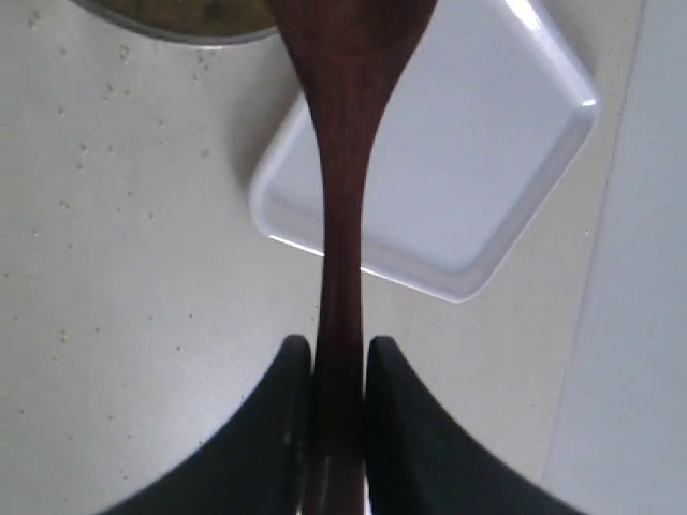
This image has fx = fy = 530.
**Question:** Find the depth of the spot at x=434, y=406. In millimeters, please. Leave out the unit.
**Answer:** 88

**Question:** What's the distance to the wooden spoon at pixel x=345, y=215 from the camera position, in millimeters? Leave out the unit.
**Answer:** 105

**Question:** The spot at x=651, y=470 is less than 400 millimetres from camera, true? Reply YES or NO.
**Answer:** NO

